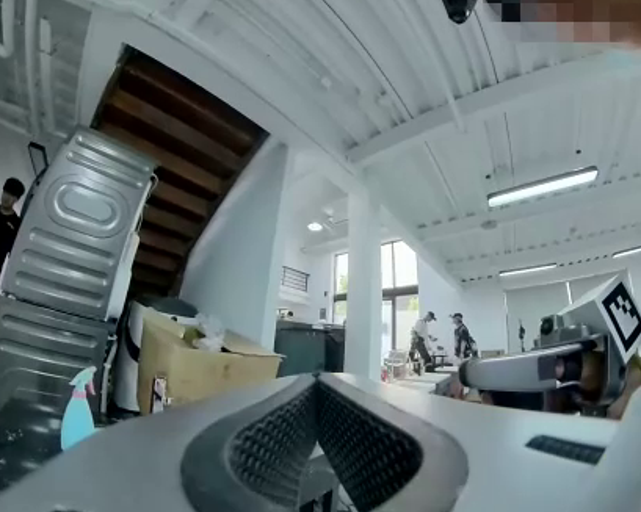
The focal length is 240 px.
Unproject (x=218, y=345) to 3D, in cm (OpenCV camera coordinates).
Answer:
(-47.3, 41.8, 100.5)

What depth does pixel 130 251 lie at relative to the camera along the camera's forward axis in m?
1.007

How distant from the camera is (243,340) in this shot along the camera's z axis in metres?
1.272

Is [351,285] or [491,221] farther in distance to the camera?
[491,221]

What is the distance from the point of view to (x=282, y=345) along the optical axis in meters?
1.591

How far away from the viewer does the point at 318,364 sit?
1832mm

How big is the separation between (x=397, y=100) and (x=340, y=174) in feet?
2.670

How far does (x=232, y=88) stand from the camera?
4.417 ft

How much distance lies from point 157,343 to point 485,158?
9.870 ft

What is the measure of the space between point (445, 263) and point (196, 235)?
4875 mm

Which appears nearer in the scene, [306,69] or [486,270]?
[306,69]

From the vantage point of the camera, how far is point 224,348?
1012 millimetres

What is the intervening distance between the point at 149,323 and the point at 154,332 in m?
0.228

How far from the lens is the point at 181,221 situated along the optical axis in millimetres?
2181

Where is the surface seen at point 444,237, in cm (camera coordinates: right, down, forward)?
(189.7, -29.4, 342.4)

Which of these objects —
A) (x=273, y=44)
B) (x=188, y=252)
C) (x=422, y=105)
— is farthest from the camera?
(x=188, y=252)

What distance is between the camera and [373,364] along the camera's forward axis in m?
1.797

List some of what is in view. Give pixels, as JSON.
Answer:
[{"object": "bottle", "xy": [80, 411]}]
